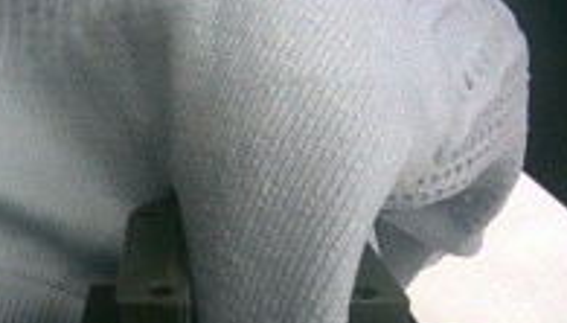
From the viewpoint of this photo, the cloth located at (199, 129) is 8.6 cm away.
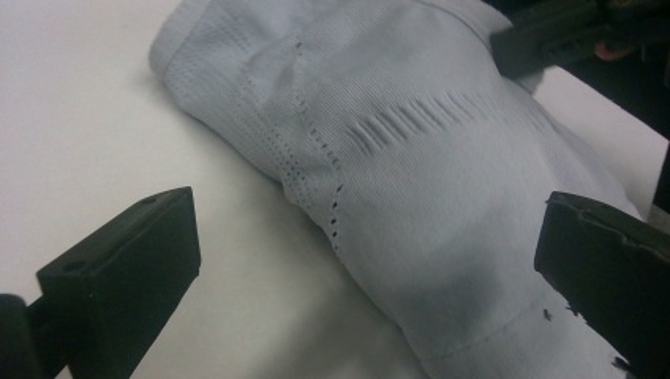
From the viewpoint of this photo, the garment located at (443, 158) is 11.9 cm away.
